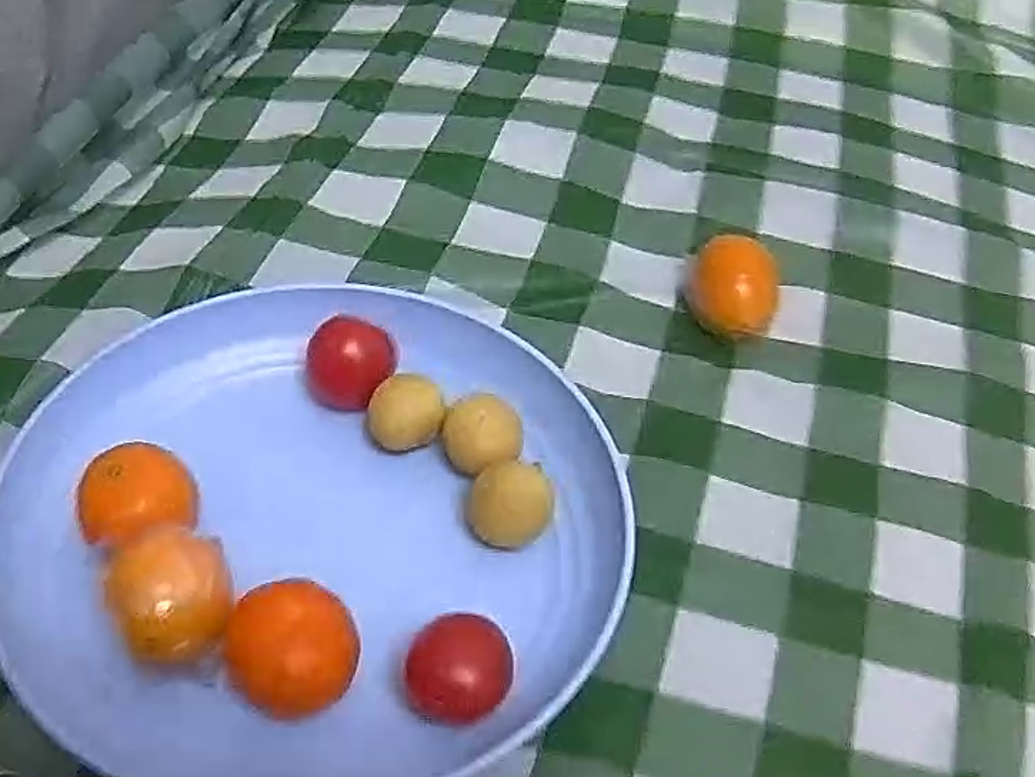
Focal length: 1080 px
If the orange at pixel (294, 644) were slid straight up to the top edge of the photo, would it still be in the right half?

no

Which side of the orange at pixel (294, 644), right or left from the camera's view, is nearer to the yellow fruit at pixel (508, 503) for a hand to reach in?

right

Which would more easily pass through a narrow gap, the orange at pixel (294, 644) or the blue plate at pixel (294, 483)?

the orange

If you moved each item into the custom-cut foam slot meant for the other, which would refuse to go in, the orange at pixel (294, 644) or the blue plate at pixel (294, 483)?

the blue plate

